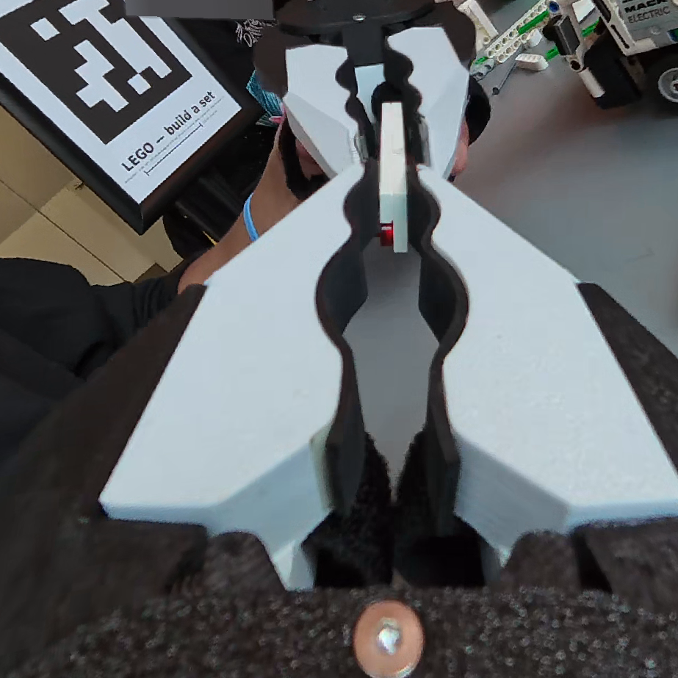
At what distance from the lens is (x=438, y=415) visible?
0.076m

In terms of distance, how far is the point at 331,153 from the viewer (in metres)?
0.185

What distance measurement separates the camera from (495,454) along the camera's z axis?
0.071 meters

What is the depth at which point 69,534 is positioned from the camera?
69 mm

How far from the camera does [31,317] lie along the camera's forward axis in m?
0.437

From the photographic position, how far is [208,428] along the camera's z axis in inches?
3.04

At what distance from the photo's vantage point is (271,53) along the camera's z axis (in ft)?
0.754

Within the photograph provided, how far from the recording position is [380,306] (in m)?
0.327
